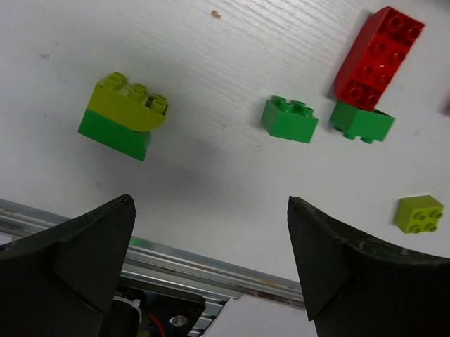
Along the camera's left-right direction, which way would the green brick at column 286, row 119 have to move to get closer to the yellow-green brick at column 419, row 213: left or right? Right.
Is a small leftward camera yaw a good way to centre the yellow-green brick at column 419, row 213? No.
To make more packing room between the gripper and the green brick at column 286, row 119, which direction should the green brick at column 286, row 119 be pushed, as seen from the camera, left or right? Right.
